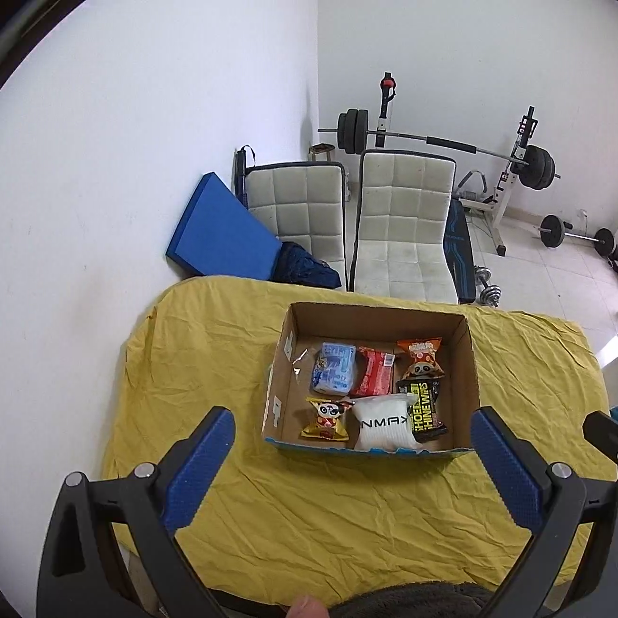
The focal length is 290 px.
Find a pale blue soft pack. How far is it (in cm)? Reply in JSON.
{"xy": [333, 369], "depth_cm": 50.9}
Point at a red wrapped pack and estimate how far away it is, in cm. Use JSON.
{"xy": [371, 375], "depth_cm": 51.6}
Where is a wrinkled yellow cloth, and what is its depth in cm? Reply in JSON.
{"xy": [254, 514], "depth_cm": 38.8}
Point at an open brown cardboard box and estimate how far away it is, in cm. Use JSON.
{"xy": [468, 361], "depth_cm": 47.6}
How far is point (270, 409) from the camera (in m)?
0.420
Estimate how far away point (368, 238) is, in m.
1.233
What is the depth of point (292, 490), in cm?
42.1
